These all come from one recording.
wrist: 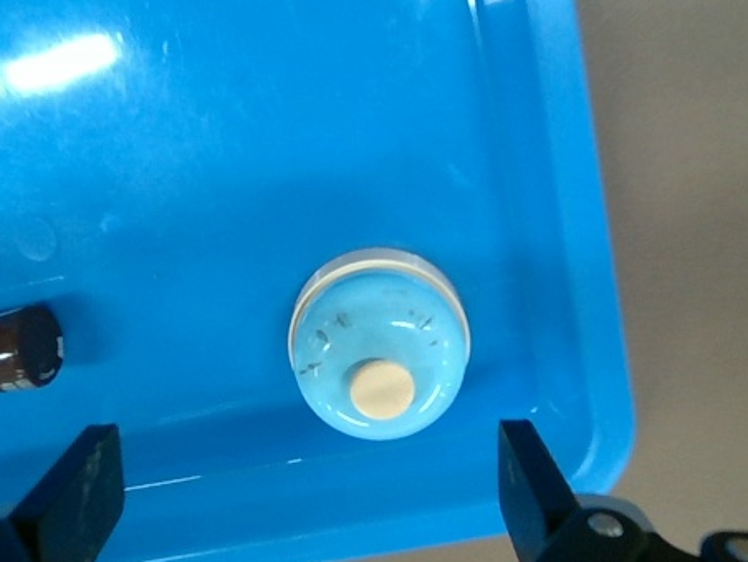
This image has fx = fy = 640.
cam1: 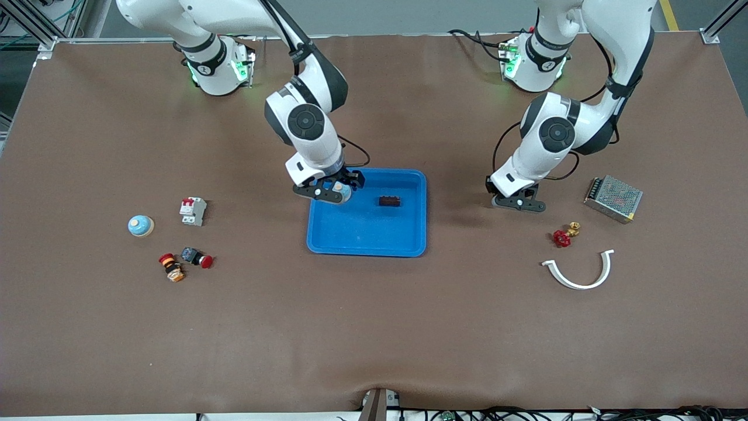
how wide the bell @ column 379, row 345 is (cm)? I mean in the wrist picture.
Approximately 6.1 cm
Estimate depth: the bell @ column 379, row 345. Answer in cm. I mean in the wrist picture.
Approximately 20.0 cm
